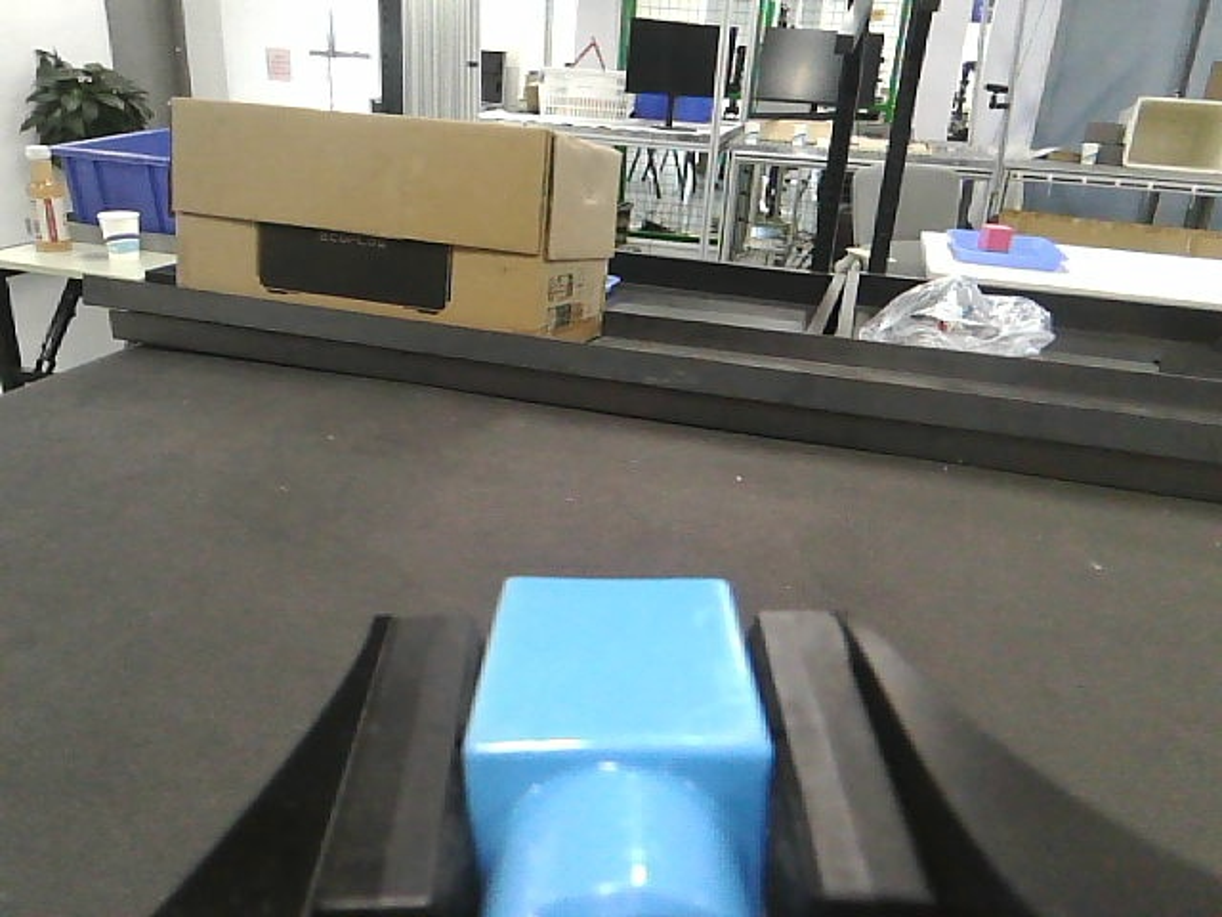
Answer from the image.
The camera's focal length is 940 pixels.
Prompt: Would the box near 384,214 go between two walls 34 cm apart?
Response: yes

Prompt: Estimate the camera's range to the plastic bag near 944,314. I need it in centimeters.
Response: 152.0 cm

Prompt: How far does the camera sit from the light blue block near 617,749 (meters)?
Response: 0.086 m

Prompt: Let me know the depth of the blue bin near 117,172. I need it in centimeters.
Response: 164.9 cm

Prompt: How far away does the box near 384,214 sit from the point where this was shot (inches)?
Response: 40.2 in

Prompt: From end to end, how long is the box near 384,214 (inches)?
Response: 19.9 in

